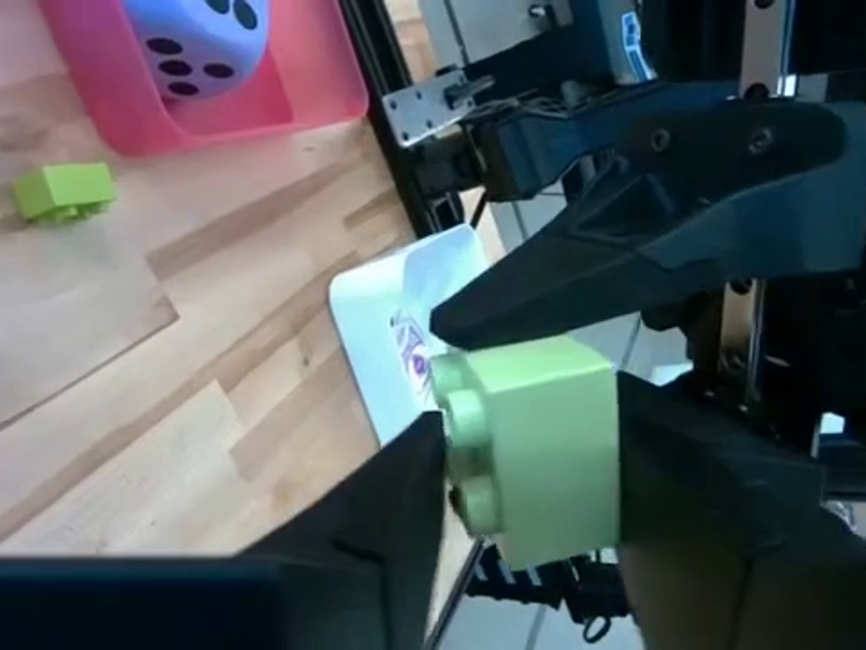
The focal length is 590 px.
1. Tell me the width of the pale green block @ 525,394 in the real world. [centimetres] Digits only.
2.6
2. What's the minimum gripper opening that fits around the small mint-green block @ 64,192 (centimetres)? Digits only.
2.6
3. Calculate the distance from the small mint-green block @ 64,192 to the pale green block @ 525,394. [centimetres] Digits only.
29.6
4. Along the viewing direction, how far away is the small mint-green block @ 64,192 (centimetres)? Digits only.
28.1
